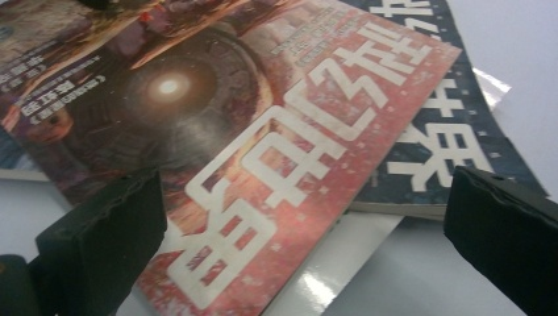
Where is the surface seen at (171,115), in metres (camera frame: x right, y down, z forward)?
(-0.050, -0.020, 0.133)

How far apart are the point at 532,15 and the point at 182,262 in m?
0.305

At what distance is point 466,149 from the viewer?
12.5cm

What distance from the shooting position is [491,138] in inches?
5.03

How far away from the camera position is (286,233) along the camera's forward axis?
0.102 metres

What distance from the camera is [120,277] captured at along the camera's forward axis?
0.211 feet

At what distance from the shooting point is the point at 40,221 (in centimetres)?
13.9

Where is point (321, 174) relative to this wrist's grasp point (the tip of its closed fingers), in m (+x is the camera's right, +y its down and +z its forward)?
(0.008, 0.000, 0.002)

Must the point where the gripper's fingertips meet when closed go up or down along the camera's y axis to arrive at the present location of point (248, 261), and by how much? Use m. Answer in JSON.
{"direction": "down", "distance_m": 0.029}

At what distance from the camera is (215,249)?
10.1 cm

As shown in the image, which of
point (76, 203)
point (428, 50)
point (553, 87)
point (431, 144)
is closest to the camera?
point (76, 203)

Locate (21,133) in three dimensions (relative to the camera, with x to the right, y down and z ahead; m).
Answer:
(-0.117, -0.011, 0.130)

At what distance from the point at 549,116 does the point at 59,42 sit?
0.292 m

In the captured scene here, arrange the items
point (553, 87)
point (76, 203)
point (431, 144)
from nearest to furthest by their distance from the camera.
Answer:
point (76, 203) → point (431, 144) → point (553, 87)

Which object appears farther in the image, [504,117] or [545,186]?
[504,117]

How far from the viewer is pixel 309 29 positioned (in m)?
0.167

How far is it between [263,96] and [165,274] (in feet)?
0.282

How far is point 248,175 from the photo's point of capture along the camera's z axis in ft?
0.376

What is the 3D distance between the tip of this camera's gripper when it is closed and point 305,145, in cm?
1.5

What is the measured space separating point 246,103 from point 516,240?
0.108 m

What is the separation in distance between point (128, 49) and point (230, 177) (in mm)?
105

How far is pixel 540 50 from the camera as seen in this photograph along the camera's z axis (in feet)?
0.665

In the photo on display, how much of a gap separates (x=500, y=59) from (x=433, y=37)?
0.067 meters

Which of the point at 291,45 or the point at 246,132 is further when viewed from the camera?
the point at 291,45

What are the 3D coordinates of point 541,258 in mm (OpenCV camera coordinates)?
(55, 21, 59)

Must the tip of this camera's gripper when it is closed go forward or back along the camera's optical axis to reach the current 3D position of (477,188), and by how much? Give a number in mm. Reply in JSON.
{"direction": "back", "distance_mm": 40}

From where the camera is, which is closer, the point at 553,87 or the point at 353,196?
the point at 353,196
